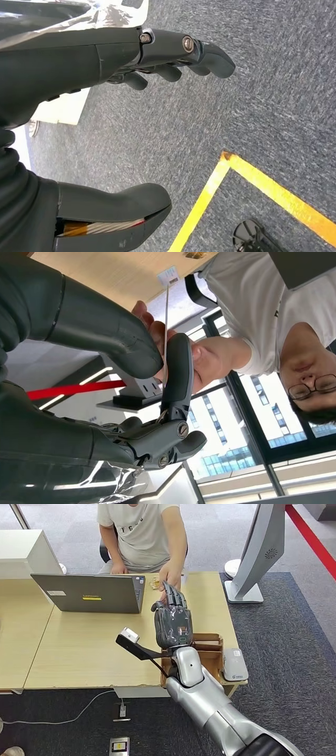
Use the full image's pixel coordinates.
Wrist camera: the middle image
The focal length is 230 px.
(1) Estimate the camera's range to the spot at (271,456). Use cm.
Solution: Its depth is about 353.3 centimeters.
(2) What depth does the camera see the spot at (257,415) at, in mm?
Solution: Depth: 3631 millimeters.
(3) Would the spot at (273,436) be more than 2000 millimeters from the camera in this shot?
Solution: yes
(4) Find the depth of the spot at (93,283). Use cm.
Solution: Maybe 51.7 centimeters.
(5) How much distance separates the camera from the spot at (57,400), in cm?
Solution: I'd estimate 402.2 centimeters.
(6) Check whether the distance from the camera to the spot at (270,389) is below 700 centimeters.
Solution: yes
